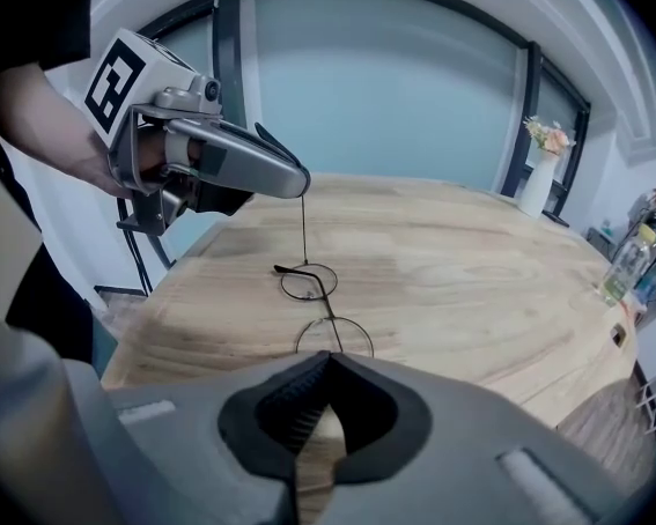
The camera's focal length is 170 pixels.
**how much farther is the spot at pixel (471, 313) compared to the spot at pixel (218, 359)
In millimeters, please. Number only.**
31

**What distance is there between the spot at pixel (414, 355) and the wooden table at (474, 276)? In millimeters, please. Number only.**
147

**Camera distance of the wooden table at (474, 276)? In millimeters, please. Number only.**
186

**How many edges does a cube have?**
Twelve edges

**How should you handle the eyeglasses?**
Grip them gently by the frame so the thin wire doesn't bend and the lenses aren't scratched.

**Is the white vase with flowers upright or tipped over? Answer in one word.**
Upright

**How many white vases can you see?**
Just one

